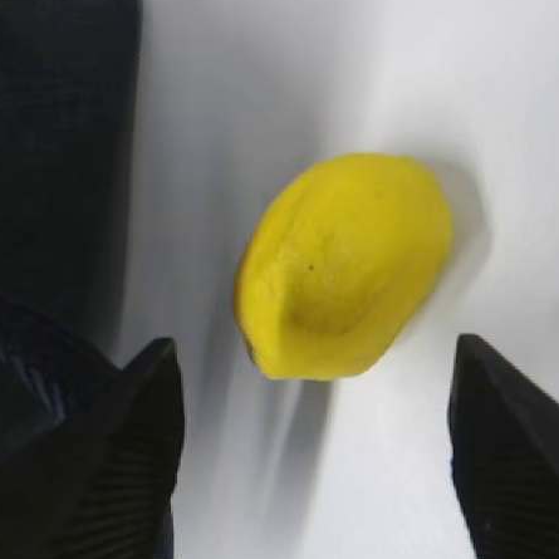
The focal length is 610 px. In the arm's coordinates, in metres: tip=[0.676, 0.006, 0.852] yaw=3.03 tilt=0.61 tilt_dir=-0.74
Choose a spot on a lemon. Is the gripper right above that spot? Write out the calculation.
Lemon: pixel (343, 265)
Spot straight below the gripper: (377, 342)
Offset right in the image ≈ -0.004 m
Offset up in the image ≈ 0.021 m
Image right, in the arm's axes = (cos(yaw), sin(yaw)) = (cos(3.03), sin(3.03)) = (-0.994, 0.111)
Image up, in the arm's axes = (-sin(yaw), cos(yaw)) = (-0.111, -0.994)
Move = offset right · image right + offset up · image up = -0.004 · (-0.994, 0.111) + 0.021 · (-0.111, -0.994) = (0.002, -0.021) m
New position = tip + move = (0.676, 0.006) + (0.002, -0.021) = (0.678, -0.015) m
Length of the move = √(0.002² + (-0.021)²) = 0.021 m
Lined up (within 0.02 m)? 0.021 ≥ 0.02, so no
